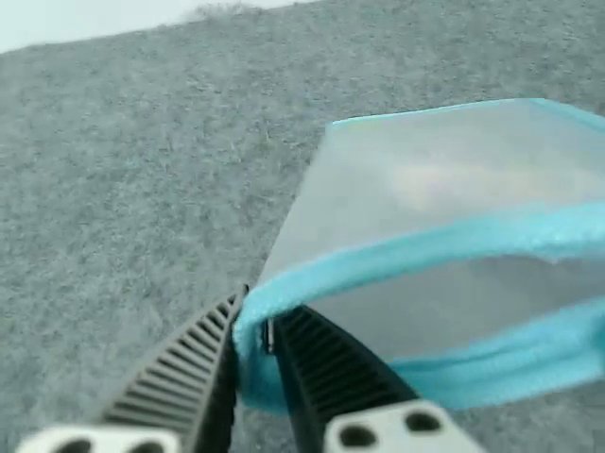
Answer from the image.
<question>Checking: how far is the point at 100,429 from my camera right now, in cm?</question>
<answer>around 7.3 cm</answer>
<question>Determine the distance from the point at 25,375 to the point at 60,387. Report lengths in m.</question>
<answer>around 0.021 m</answer>
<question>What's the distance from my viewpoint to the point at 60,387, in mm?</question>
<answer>around 204 mm</answer>
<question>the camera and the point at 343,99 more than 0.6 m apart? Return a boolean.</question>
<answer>false</answer>
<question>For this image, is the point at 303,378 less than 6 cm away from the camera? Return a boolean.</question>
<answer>false</answer>
